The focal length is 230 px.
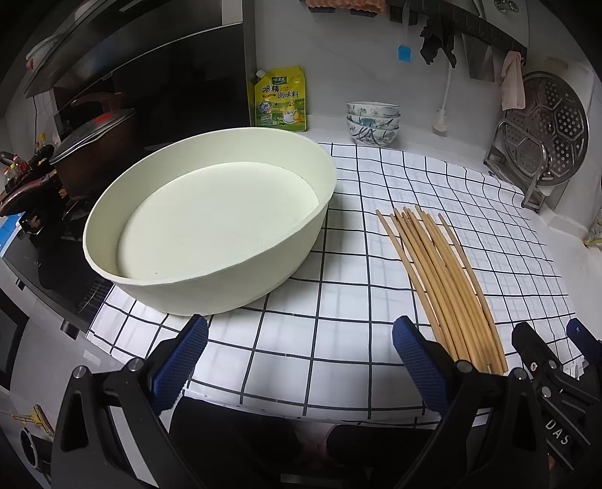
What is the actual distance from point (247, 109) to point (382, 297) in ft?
1.603

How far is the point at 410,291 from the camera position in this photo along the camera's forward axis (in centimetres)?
21.3

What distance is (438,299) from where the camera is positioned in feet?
0.662

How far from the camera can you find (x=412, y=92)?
16.63 inches

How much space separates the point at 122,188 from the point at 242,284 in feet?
0.815

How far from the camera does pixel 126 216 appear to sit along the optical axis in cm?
25.4

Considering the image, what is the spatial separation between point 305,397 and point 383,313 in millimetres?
103

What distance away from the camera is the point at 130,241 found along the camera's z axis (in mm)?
229

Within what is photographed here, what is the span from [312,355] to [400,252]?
153 millimetres

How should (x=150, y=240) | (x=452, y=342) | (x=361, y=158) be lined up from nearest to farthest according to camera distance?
(x=452, y=342)
(x=150, y=240)
(x=361, y=158)

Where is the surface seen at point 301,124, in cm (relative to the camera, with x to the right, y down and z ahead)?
(0.1, -31.5, 50.7)

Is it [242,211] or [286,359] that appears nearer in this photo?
[286,359]

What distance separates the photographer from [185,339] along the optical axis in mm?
83

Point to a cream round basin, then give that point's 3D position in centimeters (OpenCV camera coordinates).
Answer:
(211, 226), at (-10.1, -2.9, 24.5)

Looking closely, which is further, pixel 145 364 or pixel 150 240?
pixel 150 240

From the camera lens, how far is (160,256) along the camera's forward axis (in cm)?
21.4

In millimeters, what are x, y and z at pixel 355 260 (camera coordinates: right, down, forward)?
(58, 9, 240)

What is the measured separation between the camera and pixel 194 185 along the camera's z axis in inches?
11.94
